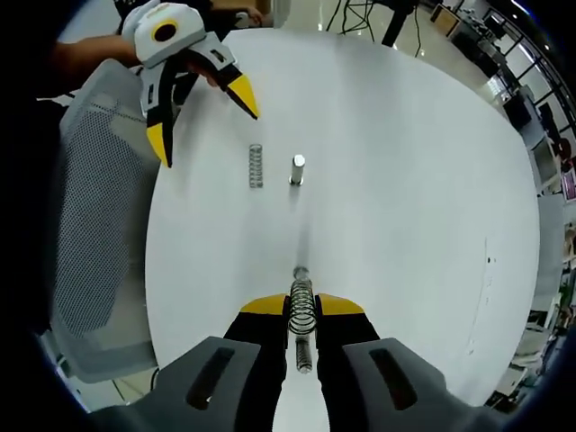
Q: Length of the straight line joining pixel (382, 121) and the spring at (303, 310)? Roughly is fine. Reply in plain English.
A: Best guess: 27 cm.
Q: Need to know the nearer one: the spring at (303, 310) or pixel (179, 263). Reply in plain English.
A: The spring at (303, 310), it seems.
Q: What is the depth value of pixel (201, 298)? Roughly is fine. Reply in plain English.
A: Around 19 cm.
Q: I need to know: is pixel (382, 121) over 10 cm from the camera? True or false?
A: true
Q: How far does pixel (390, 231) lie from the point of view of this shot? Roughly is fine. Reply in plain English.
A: Roughly 21 cm from the viewpoint.
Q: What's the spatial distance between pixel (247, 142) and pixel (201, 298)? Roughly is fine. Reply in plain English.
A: Best guess: 20 cm.
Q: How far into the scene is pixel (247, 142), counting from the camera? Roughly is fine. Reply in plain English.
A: Around 23 cm.
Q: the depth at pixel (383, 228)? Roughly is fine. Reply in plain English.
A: Around 21 cm.
